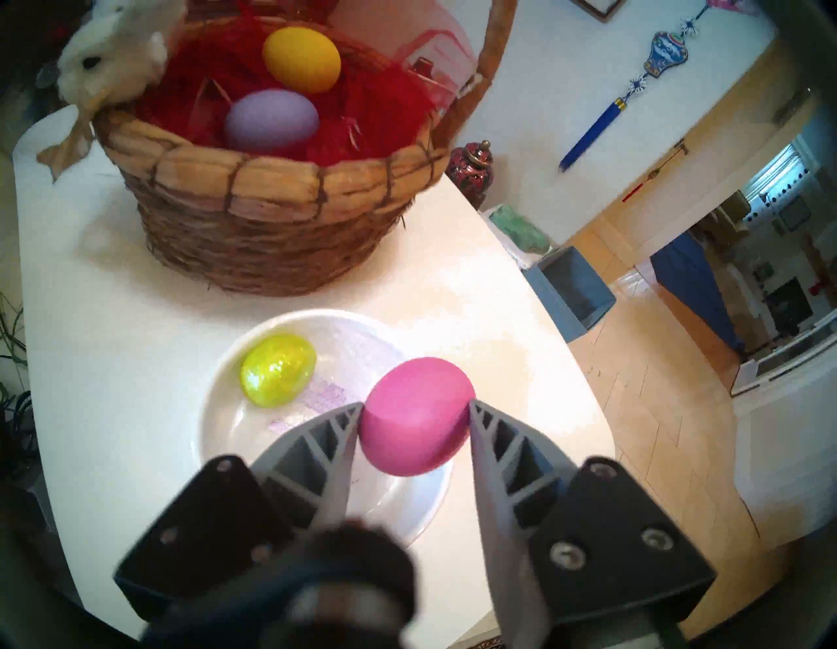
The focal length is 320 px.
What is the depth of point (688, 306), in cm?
260.2
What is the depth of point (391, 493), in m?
0.192
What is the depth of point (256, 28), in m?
0.204
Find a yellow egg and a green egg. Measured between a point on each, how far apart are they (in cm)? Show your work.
Yellow egg: pixel (301, 59), depth ≈ 17.0 cm
Green egg: pixel (279, 369), depth ≈ 16.3 cm
Offset in the image plane ≈ 18.5 cm
Depth offset = 17.0 - 16.3 = 0.7 cm
Total distance = √(offset in the image plane² + depth offset²) = √(18.5² + 0.7²) = 18.5 cm
